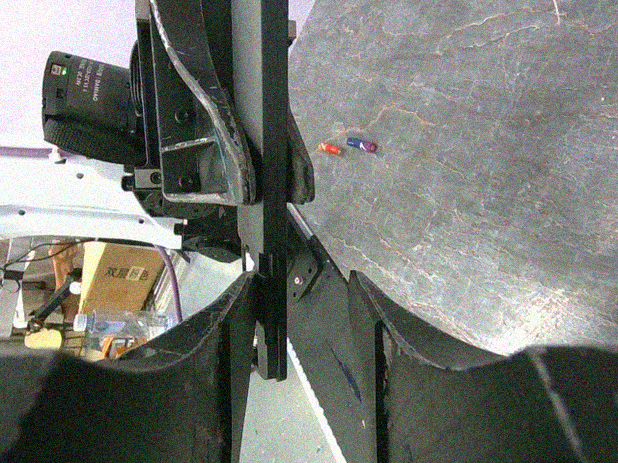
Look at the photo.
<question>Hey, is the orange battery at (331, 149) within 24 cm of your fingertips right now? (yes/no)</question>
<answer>no</answer>
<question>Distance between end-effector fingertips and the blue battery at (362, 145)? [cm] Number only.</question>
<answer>30.4</answer>
